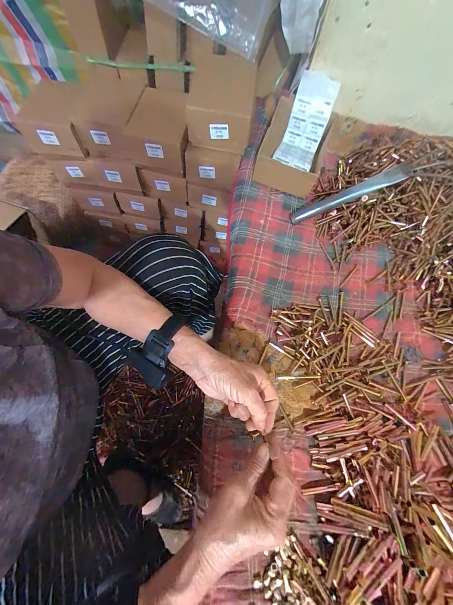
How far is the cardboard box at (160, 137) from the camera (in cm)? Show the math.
Edges: (156, 89), (156, 171)
True size: about 20.5 cm
Apparent size = 171 - 89 = 82 px
Focal length: about 230 px
Distance from the camera = focal length * true size / apparent size = 230 * 20.5 / 82 = 57.5 cm
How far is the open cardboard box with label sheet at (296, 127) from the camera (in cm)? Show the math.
Edges: (312, 71), (279, 191)
True size: about 28.4 cm
Apparent size = sqrt((312 - 279)^2 + (191 - 71)^2) = 124 px
Distance from the camera = focal length * true size / apparent size = 230 * 28.4 / 124 = 52.7 cm
